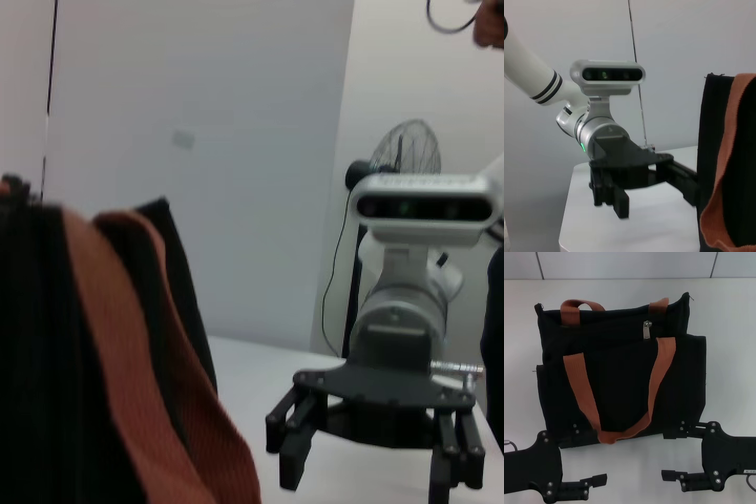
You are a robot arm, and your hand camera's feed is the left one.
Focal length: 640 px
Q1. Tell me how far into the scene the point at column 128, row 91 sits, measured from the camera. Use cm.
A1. 84.4 cm

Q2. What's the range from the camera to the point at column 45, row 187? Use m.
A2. 0.880 m

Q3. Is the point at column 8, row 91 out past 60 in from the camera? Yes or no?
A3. No

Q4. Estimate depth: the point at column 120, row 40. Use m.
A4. 0.837 m

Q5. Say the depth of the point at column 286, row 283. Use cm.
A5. 84.2 cm

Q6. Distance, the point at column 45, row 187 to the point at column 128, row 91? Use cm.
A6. 17.7 cm

